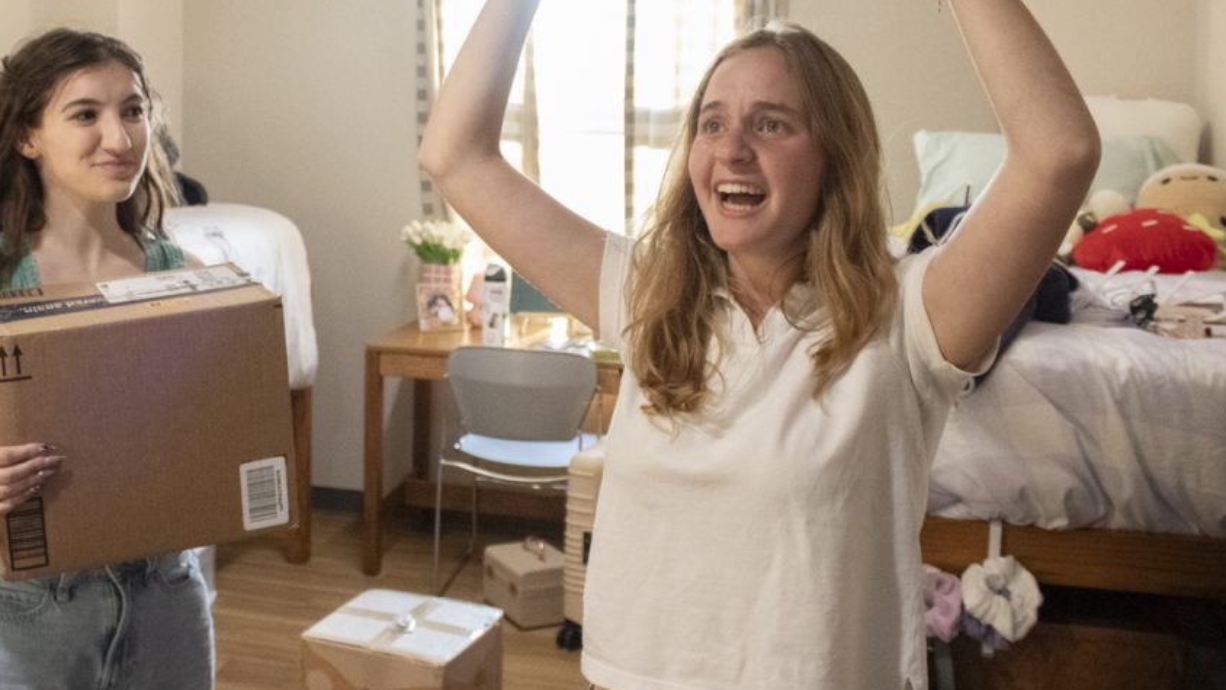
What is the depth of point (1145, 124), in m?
3.66
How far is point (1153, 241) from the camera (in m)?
3.20
